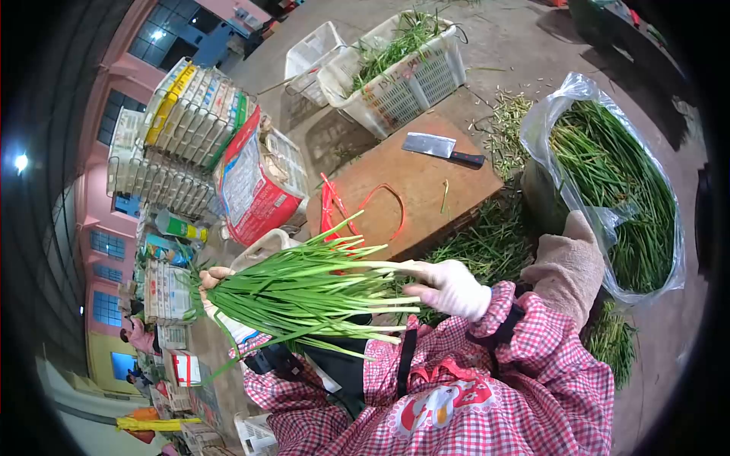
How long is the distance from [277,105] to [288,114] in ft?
1.101

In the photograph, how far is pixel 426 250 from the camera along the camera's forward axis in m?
0.851

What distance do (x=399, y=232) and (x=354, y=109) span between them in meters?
0.577

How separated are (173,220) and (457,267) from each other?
255.0 cm

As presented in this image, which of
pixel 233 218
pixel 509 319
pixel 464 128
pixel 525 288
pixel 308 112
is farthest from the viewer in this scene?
pixel 308 112

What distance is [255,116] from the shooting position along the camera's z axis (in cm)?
123.1

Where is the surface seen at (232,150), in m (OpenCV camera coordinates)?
(-0.800, -0.463, 1.301)

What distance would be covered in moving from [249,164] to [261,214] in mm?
284

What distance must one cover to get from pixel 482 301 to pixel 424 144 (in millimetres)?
530

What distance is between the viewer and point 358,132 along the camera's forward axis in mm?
1296

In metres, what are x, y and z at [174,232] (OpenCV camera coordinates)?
(-1.944, 0.099, 1.927)

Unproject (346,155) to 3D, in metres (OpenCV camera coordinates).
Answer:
(-0.059, -0.376, 1.278)

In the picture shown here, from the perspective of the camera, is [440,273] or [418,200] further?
[418,200]

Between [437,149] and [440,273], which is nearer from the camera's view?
[440,273]

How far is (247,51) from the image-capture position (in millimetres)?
4160

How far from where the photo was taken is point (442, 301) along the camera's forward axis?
29.5 cm

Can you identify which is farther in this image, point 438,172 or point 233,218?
point 233,218

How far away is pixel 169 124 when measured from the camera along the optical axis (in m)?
1.045

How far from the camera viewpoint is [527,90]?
769 mm

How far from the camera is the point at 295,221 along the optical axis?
3.997 feet

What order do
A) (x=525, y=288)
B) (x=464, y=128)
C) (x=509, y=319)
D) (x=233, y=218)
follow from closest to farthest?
(x=509, y=319), (x=525, y=288), (x=464, y=128), (x=233, y=218)

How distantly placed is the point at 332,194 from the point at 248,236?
56.3cm

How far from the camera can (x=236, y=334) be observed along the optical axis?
0.300 meters
